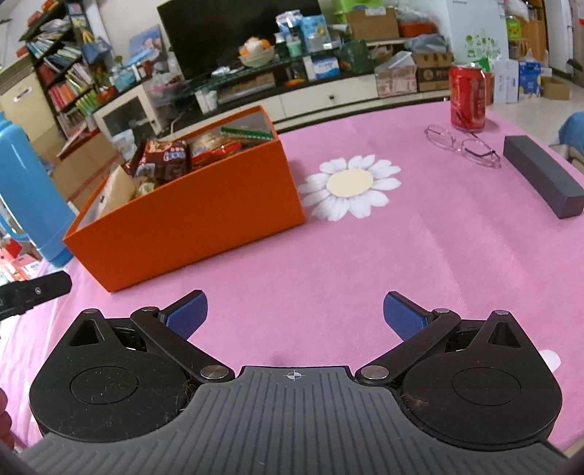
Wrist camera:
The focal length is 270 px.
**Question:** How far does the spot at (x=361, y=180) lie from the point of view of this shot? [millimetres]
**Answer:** Roughly 338 millimetres.

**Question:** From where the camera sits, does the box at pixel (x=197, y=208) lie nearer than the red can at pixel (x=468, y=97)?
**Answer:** Yes.

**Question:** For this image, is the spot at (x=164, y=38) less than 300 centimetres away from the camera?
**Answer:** Yes.

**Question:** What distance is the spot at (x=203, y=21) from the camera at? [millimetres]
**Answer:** Roughly 1306 millimetres.

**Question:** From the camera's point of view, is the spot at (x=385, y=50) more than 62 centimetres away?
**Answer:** Yes.

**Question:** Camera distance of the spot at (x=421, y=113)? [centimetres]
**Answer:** Roughly 45.3 centimetres.

